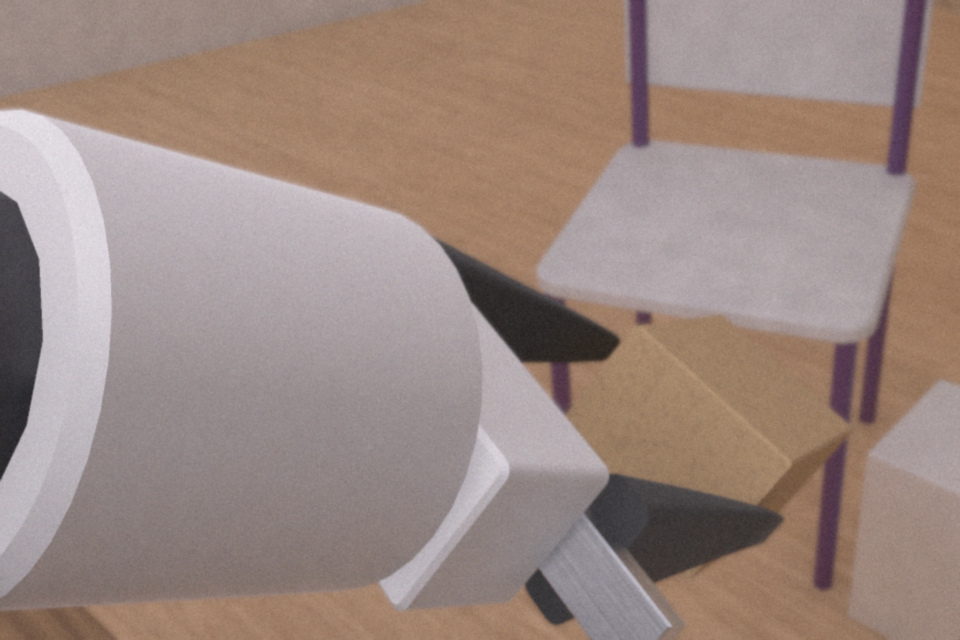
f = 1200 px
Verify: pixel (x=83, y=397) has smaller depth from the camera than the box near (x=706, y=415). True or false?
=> True.
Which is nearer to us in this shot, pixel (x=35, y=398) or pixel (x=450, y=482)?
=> Pixel (x=35, y=398).
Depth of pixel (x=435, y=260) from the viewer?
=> About 21.4 cm.
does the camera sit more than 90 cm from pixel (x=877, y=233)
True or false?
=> True.
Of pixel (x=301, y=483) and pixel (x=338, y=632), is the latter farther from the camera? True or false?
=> True.
